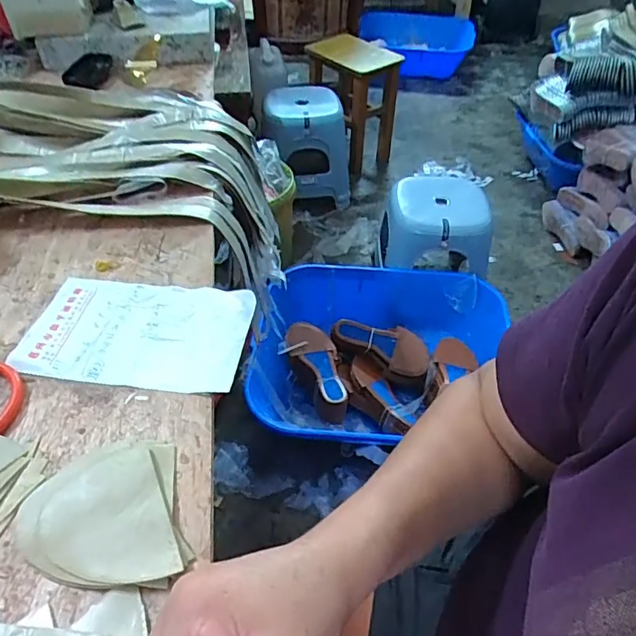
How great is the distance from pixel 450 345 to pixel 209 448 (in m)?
0.911

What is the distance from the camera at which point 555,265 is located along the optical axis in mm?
1549

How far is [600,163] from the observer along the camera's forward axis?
145.1cm

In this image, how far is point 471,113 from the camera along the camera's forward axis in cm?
217.2

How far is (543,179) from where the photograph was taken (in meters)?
1.852

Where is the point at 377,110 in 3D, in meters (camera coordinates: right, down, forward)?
(0.218, -0.763, 1.865)

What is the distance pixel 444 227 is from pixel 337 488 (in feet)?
2.208

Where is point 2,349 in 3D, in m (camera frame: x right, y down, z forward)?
(-0.295, 0.029, 0.475)

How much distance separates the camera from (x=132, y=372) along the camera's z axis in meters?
0.455

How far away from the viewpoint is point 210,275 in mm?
544

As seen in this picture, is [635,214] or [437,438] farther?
[635,214]

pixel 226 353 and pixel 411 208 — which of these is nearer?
pixel 226 353

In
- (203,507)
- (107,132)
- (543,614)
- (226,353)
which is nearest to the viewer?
(543,614)

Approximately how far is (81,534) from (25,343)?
21.3 cm

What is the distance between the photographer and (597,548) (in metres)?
0.195

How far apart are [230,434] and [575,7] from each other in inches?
91.99

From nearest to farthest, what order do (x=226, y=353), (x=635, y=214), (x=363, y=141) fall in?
(x=226, y=353) < (x=635, y=214) < (x=363, y=141)

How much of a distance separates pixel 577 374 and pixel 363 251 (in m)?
1.421

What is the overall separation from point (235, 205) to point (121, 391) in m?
0.346

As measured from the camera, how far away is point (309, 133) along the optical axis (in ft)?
5.431

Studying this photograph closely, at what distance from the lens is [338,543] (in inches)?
9.93

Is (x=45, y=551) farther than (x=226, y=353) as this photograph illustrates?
No

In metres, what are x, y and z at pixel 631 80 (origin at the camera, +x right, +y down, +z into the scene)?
(0.903, -0.684, 1.458)
